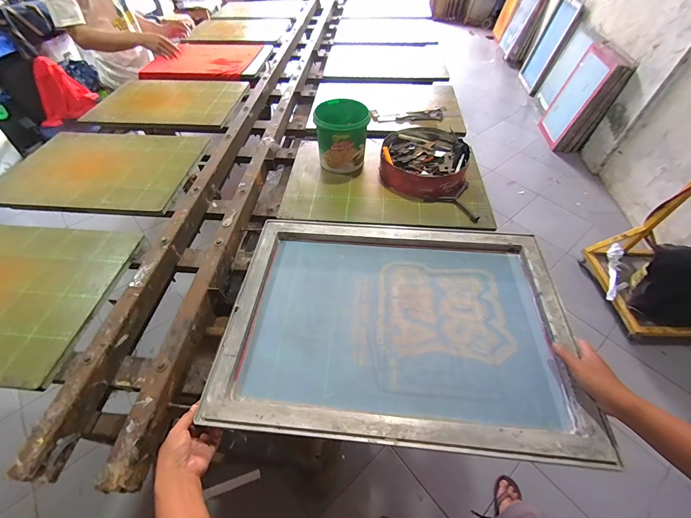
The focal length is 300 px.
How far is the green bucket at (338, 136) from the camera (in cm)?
93.4
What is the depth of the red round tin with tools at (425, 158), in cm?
94.7
